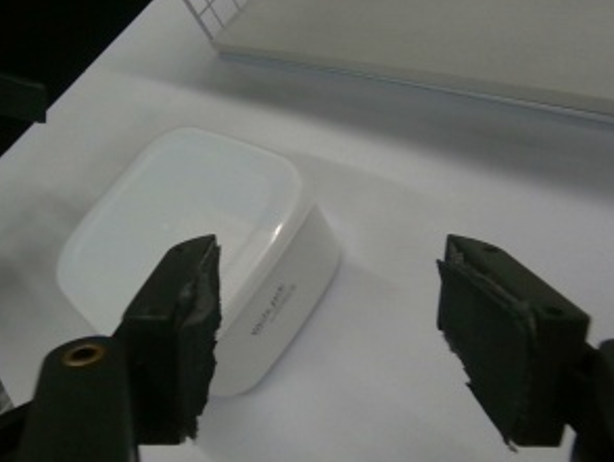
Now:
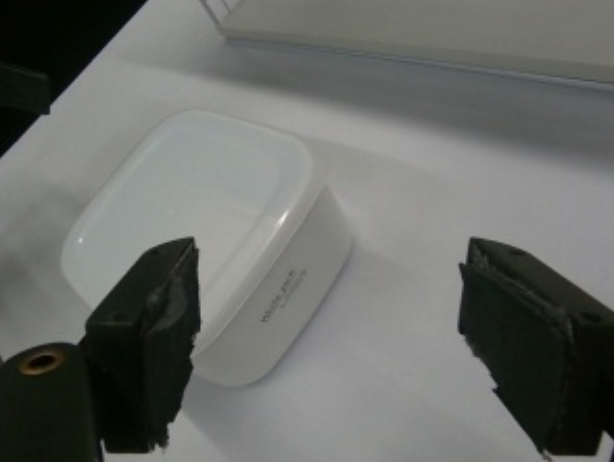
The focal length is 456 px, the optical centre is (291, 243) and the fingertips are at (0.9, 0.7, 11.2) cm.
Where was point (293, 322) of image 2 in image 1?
[282, 334]
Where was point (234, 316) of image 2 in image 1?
[228, 328]
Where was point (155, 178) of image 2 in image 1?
[151, 192]
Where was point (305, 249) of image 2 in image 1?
[295, 265]
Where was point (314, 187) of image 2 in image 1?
[304, 204]
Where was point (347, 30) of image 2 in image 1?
[339, 50]
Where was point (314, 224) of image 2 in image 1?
[304, 240]
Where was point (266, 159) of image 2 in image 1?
[259, 177]
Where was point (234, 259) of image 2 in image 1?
[229, 272]
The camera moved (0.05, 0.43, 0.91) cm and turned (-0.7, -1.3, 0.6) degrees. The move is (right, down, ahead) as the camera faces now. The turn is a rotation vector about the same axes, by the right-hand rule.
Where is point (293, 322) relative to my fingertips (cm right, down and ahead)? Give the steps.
Same point in image 1: (282, 334)
Lens distortion: small
With the camera's turn undone = (282, 334) rotated by (0.7, 1.3, -0.6) degrees = (293, 328)
Shift in y = 328 − 322 = 6 px, too small to triangulate
Estimated depth ≈ 21.4 cm
Right of the camera = (x − centre x) × depth / focal length = (293 − 291) × 21.4 / 456 = 0.1 cm
Down from the camera = (y − centre y) × depth / focal length = (322 − 243) × 21.4 / 456 = 3.7 cm
Offset = (right, down, depth) − fingertips = (0.1, 3.7, 21.4) − (0.9, 0.7, 11.2) = (-0.8, 3.0, 10.2) cm
If I closed now, would that point be between the fingertips? no
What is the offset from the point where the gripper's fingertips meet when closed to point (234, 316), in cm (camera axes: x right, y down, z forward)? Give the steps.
Same point in image 1: (228, 328)
Lens distortion: small
With the camera's turn undone = (228, 328) rotated by (0.7, 1.3, -0.6) degrees = (239, 323)
Shift in y = 323 − 316 = 7 px, too small to triangulate
Estimated depth ≈ 18.2 cm
Right of the camera = (x − centre x) × depth / focal length = (234 − 291) × 18.2 / 456 = -2.3 cm
Down from the camera = (y − centre y) × depth / focal length = (316 − 243) × 18.2 / 456 = 2.9 cm
Offset = (right, down, depth) − fingertips = (-2.3, 2.9, 18.2) − (0.9, 0.7, 11.2) = (-3.2, 2.2, 7.0) cm
If I closed now, would that point be between the fingertips? no
